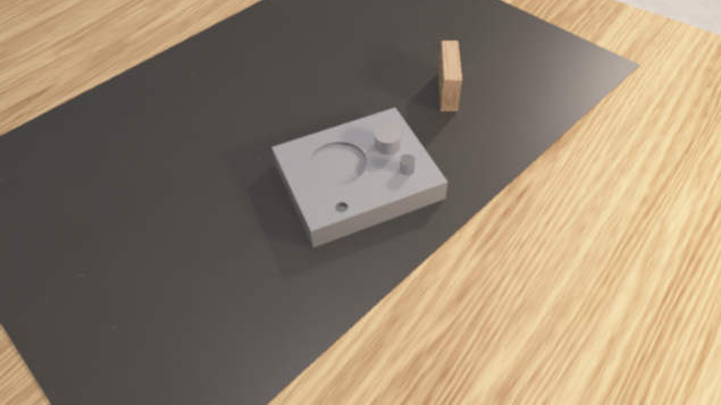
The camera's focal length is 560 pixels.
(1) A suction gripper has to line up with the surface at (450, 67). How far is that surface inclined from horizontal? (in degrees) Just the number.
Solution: 1
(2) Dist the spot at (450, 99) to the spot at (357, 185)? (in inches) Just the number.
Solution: 5
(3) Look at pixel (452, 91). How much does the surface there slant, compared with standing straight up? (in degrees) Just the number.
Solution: 0
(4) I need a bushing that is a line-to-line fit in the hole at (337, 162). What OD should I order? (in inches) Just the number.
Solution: 2
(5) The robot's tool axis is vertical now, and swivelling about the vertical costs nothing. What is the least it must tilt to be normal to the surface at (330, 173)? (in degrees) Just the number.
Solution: 0
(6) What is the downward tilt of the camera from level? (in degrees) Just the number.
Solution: 52
